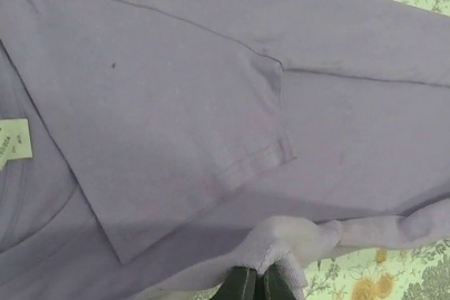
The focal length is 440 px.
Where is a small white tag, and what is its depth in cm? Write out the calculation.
Location: (10, 139)
Edge pixels: (11, 119), (11, 160)
Span in the image = 160 - 119 = 41 px
True span: about 2.5 cm
Distance = focal length * true span / span in the image = 440 * 2.5 / 41 = 26.8 cm
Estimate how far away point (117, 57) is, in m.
0.308
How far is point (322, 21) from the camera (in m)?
0.429
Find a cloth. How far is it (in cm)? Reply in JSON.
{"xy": [263, 84], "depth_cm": 38.9}
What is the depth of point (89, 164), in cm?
29.8
